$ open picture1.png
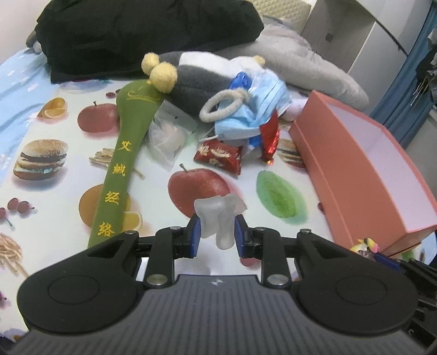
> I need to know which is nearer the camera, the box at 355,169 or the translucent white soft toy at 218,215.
translucent white soft toy
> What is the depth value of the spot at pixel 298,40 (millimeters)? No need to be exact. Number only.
1114
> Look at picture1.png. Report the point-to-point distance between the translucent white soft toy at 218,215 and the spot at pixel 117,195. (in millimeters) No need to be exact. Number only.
119
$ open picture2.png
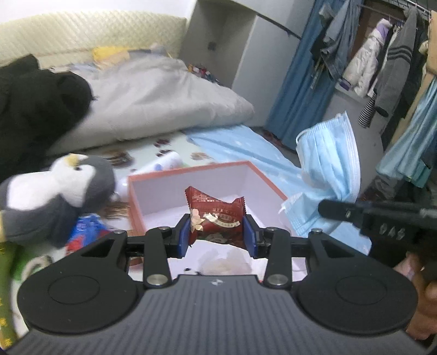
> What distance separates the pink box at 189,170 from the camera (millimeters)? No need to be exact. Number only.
436
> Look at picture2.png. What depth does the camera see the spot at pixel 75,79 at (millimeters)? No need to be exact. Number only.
405
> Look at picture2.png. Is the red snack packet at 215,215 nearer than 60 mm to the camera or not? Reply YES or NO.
NO
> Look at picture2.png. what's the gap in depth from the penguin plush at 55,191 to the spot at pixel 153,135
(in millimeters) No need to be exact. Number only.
380
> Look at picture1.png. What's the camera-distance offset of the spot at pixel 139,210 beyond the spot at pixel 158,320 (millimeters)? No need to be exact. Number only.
183
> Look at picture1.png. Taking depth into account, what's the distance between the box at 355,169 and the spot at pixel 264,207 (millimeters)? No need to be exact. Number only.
153
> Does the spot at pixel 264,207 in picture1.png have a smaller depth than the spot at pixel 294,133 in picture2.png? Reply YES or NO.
YES
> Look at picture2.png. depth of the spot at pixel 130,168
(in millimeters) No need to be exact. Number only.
549
